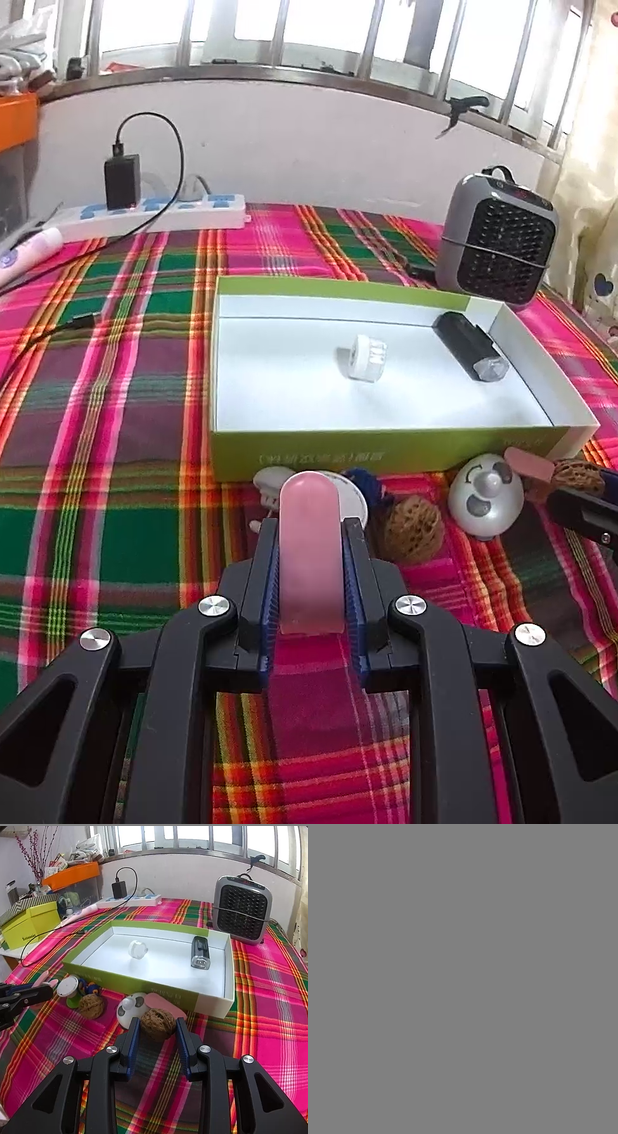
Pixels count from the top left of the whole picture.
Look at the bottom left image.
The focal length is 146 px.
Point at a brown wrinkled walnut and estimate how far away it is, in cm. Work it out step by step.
Pixel: (158, 1024)
Edge pixels: (145, 1011), (171, 1035)
Size in the image = √((171 - 145)² + (1035 - 1011)²) = 35 px
Real size ≈ 2.7 cm
Depth = focal length · real size / size in the image = 146 · 2.7 / 35 = 11.3 cm
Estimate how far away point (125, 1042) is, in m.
0.087
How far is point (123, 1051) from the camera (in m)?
0.078
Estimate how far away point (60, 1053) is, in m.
0.132
